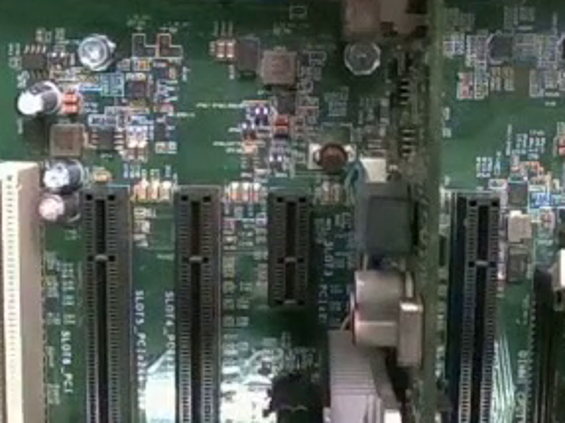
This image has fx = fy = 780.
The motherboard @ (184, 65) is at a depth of 171 millimeters.
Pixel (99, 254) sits 174 millimeters from the camera.
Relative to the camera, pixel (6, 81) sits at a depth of 174 millimeters.
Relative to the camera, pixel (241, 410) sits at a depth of 181 millimeters.
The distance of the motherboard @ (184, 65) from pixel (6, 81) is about 40 millimeters.
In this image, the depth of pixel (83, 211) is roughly 171 millimeters.
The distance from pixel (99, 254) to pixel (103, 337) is 20 millimeters.
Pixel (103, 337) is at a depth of 179 millimeters.
